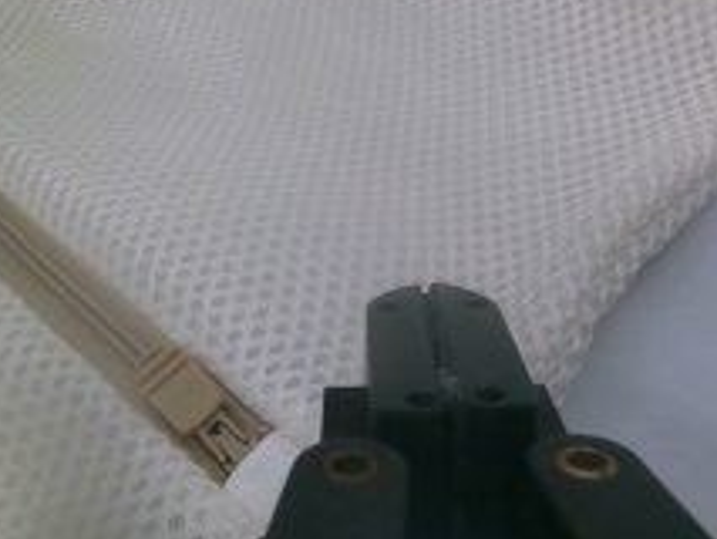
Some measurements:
The actual distance between the point at 661,32 and the bag at 408,116 is close to 6.6 cm.
The image puts the point at 260,453 at a depth of 9.8 cm.
Given the point at 196,281 and the bag at 408,116, the farther one from the lens is the bag at 408,116.
Of the point at 227,510 and the point at 661,32, the one nearer the lens is the point at 227,510.
From the viewpoint of this photo, the point at 469,21 is 19.5 cm away.
